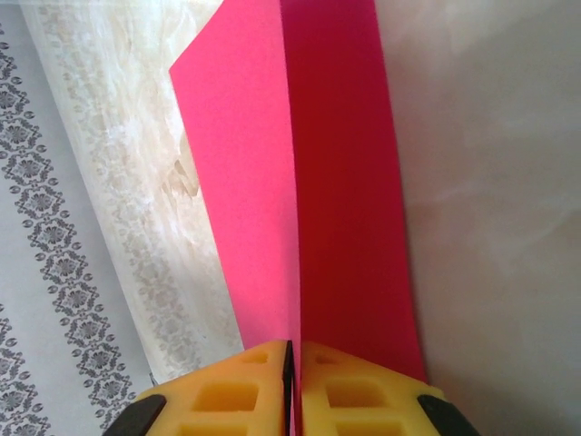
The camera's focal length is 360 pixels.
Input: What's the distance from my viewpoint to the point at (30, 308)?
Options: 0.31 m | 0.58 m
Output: 0.58 m
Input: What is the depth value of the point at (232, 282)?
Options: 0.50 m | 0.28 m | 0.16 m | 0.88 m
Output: 0.16 m
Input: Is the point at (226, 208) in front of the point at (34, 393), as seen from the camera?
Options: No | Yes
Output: Yes
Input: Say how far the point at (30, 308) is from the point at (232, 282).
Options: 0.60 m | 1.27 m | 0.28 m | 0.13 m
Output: 0.60 m
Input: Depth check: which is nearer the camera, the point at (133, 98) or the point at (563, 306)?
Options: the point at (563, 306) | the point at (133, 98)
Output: the point at (563, 306)
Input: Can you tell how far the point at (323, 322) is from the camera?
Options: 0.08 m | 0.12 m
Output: 0.08 m
